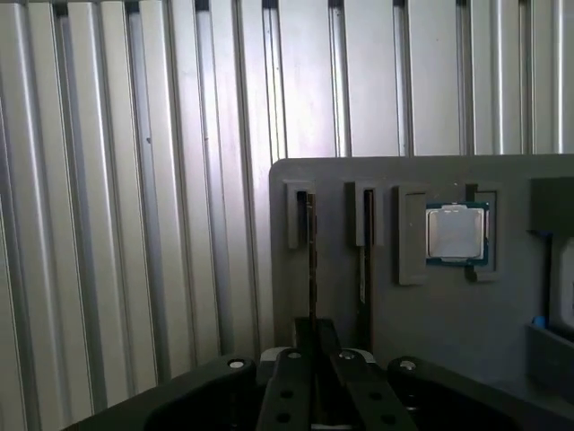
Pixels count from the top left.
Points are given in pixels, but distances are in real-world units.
Straight-line distance, the spot at pixel (x=203, y=205) to the spot at pixel (x=138, y=78): 8.3 centimeters.
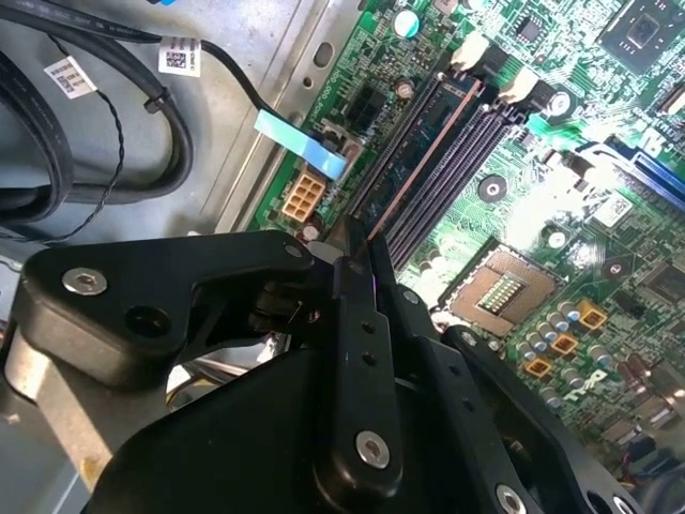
Straight-line distance, the spot at pixel (x=538, y=458) to the spot at pixel (x=480, y=146): 11.3 centimeters.
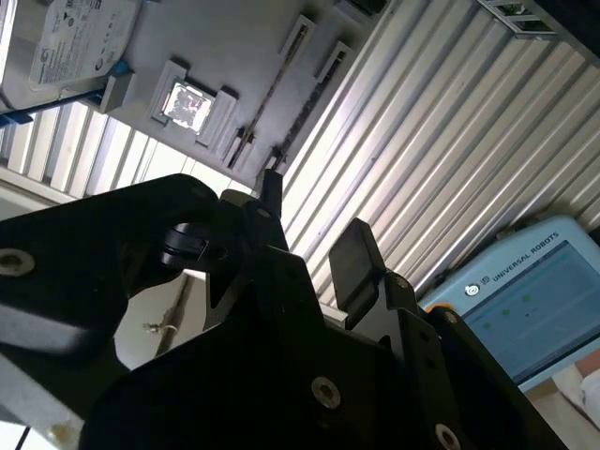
Straight-line distance, the spot at pixel (x=68, y=241) to the spot at pixel (x=88, y=40): 22.8 centimeters.
